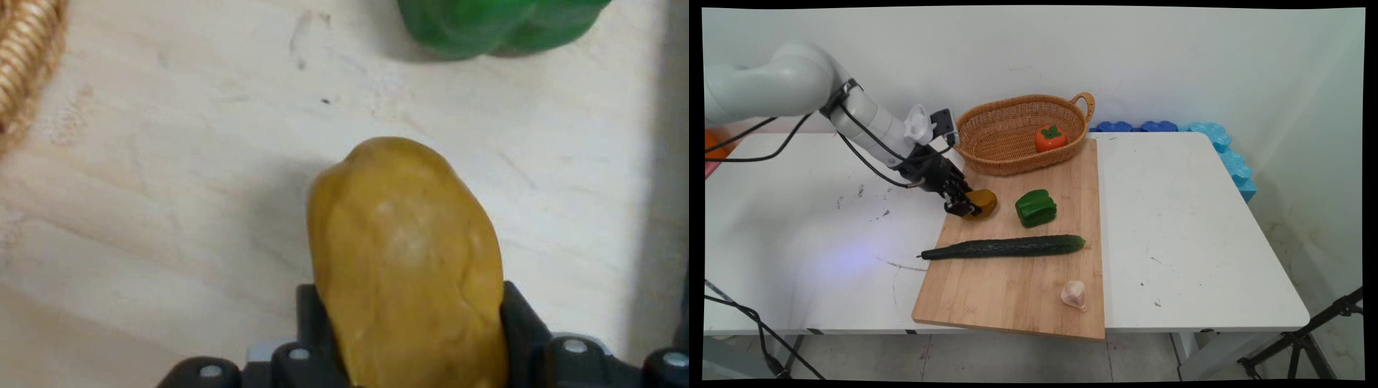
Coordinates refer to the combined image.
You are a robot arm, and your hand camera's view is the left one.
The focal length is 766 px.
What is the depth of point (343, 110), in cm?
26.3
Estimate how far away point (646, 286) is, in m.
0.256
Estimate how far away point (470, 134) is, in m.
0.262
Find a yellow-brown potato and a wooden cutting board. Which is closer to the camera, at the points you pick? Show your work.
Yellow-brown potato: pixel (410, 284), depth: about 16.9 cm
Wooden cutting board: pixel (166, 186), depth: about 25.9 cm
Compare the depths: 16.9 < 25.9
Closer: yellow-brown potato
